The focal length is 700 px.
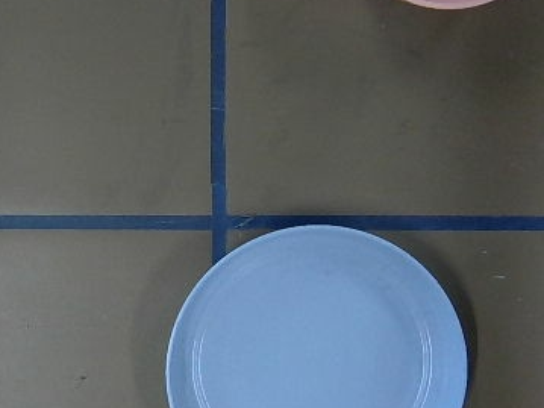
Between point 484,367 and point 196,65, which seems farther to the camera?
point 484,367

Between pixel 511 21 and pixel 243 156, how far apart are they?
0.201 meters

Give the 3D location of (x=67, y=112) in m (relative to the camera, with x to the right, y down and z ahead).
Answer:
(-0.139, -0.062, 0.469)

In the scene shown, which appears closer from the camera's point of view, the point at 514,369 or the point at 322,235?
the point at 322,235

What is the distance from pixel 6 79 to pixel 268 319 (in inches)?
9.54

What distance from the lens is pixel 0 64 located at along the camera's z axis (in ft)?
1.518

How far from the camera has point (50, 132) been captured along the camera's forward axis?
1.541ft

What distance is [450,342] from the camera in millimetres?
489

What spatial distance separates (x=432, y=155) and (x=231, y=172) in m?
0.138

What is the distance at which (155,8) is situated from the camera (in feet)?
1.535

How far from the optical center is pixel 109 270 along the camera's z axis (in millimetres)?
482

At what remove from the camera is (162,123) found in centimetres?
47.6

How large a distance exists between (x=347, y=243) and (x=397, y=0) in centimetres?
16.6

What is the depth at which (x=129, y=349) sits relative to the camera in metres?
0.489

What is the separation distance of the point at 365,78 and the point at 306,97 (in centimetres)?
4.2

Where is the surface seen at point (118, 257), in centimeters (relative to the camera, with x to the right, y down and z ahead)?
(-10.6, 3.7, 48.2)

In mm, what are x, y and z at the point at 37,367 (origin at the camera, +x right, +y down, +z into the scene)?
(-165, 116, 483)

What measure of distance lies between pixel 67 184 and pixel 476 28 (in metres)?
0.296

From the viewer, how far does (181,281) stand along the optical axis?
1.600ft

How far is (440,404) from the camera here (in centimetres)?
49.5

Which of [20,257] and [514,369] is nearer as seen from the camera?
[20,257]
